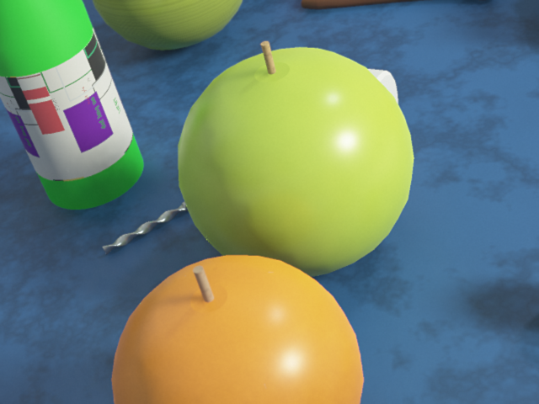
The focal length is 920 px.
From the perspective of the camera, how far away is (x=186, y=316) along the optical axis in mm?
224

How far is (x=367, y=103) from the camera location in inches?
10.88

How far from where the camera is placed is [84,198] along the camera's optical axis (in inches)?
14.42

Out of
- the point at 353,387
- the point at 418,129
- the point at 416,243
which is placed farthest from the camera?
the point at 418,129

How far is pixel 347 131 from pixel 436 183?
78 millimetres

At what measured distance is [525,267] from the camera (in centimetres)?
29.4

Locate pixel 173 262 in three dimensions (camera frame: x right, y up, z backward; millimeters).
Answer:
(-35, -22, -333)

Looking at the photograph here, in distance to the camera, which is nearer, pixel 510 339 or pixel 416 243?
pixel 510 339

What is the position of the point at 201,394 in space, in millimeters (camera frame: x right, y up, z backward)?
(-16, -45, -213)

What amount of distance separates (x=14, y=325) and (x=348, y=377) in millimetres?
147

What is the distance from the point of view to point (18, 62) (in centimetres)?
32.7

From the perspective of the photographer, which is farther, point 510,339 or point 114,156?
point 114,156

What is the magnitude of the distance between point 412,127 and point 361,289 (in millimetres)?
89

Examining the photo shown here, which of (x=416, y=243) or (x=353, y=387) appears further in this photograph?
(x=416, y=243)

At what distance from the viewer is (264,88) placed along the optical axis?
0.905 feet

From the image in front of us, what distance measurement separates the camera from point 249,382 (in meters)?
0.213

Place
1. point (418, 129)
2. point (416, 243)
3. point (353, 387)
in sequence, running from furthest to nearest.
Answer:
1. point (418, 129)
2. point (416, 243)
3. point (353, 387)

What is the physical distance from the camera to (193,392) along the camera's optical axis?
21.4cm

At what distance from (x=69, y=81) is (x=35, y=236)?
0.218 feet

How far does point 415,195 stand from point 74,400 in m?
0.138

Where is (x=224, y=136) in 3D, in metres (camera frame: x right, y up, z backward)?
(-0.013, 0.019, -0.273)

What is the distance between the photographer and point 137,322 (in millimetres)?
232

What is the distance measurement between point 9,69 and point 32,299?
0.083m
